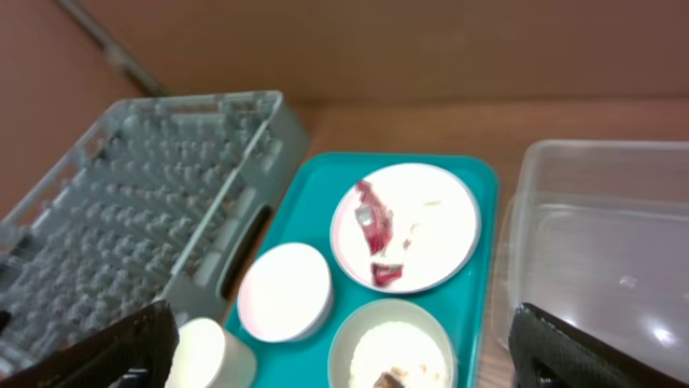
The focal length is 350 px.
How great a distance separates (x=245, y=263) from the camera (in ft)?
1.69

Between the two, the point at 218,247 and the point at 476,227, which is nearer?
the point at 476,227

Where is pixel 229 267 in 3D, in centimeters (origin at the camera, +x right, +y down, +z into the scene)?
(-15.6, 10.5, 48.7)

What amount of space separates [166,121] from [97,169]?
0.604 ft

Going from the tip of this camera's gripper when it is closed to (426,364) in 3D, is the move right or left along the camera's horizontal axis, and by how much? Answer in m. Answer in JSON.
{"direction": "right", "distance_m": 0.087}

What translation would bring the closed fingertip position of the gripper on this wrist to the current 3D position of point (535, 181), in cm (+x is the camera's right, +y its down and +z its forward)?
(18.7, -4.5, 24.1)

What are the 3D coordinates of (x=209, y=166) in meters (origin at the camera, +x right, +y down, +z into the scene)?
(-0.250, -0.049, 0.660)

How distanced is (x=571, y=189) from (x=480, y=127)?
0.17m

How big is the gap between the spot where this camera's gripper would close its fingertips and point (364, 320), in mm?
304

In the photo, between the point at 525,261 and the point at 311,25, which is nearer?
the point at 525,261

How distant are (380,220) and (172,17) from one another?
0.55 metres

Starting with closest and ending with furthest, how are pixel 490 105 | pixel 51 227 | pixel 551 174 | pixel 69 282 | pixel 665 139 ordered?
pixel 551 174
pixel 665 139
pixel 490 105
pixel 69 282
pixel 51 227

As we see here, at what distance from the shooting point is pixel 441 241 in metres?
0.43

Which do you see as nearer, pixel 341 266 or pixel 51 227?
pixel 341 266

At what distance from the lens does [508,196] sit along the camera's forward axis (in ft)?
1.44

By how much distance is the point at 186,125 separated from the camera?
0.72m

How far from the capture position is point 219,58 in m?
0.69

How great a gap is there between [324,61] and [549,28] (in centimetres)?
33.8

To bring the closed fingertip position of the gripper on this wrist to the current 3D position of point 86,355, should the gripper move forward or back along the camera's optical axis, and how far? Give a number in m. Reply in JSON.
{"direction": "back", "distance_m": 0.030}

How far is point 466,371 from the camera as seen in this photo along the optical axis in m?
0.34

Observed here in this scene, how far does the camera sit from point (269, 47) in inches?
24.60

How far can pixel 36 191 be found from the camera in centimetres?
69.7

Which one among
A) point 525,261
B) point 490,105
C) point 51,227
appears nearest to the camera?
point 525,261

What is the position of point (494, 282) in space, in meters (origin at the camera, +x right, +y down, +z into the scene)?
(0.167, 0.098, 0.380)

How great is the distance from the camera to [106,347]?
68 mm

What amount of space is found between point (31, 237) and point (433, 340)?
0.78 meters

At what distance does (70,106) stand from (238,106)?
525 millimetres
